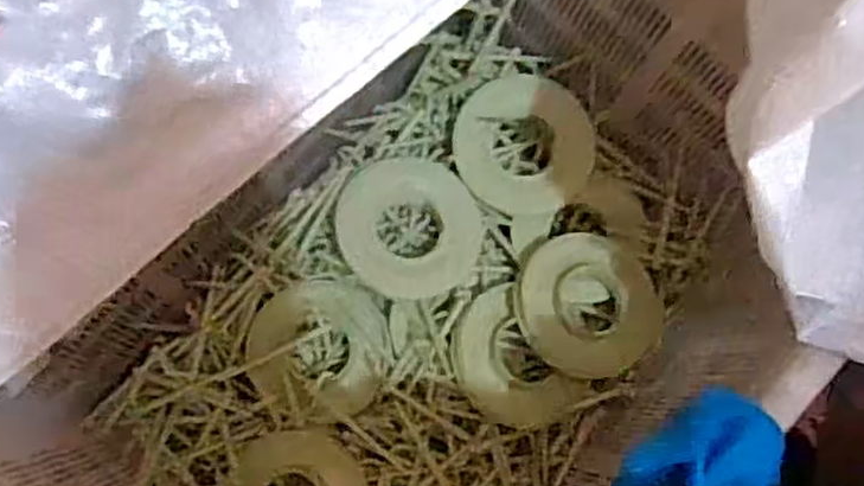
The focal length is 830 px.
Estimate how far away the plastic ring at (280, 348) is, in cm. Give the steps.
Edges: (244, 351), (389, 351)
True size ≈ 13.0 cm
Size in pixels = 389 - 244 = 145 px
Depth = focal length * true size / size in pixels = 830 * 13.0 / 145 = 74.4 cm
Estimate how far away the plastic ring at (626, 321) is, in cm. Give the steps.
Edges: (516, 306), (663, 307)
True size ≈ 13.4 cm
Size in pixels = sqrt((663 - 516)^2 + (307 - 306)^2) = 147 px
Depth = focal length * true size / size in pixels = 830 * 13.4 / 147 = 75.7 cm
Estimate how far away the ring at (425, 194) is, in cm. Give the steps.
Edges: (334, 227), (484, 227)
True size ≈ 13.9 cm
Size in pixels = 484 - 334 = 150 px
Depth = focal length * true size / size in pixels = 830 * 13.9 / 150 = 76.9 cm
